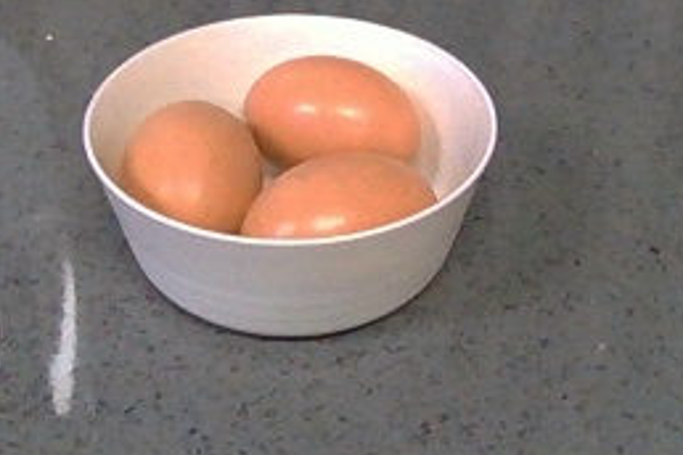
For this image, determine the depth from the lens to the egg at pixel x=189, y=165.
around 30.0cm

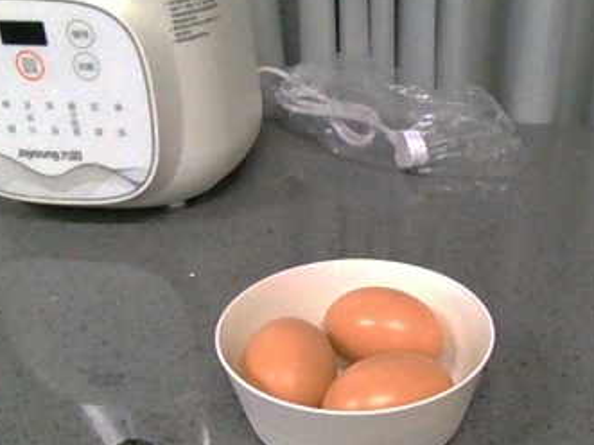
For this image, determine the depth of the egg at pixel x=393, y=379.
around 28.2cm

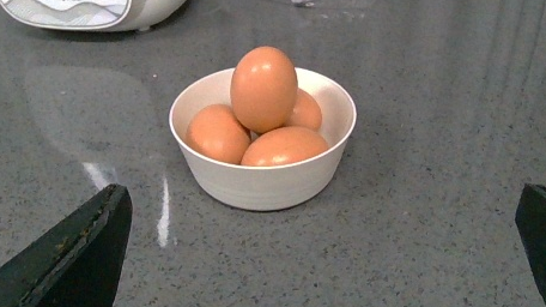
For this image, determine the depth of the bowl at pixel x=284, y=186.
around 27.7cm

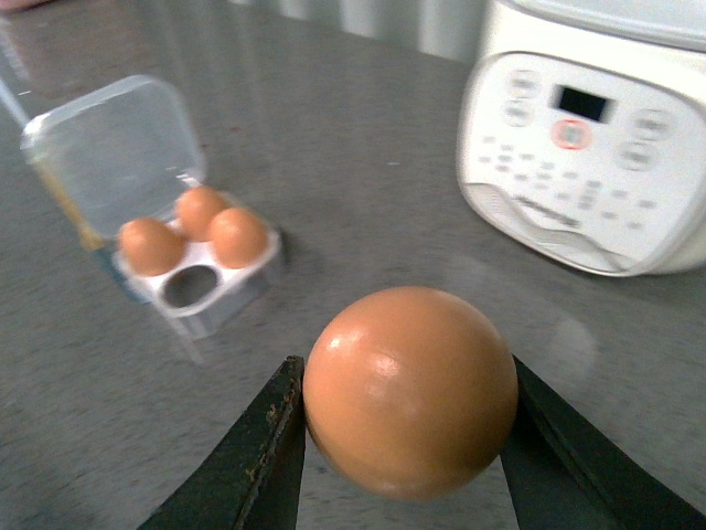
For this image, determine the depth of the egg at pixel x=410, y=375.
around 7.5cm

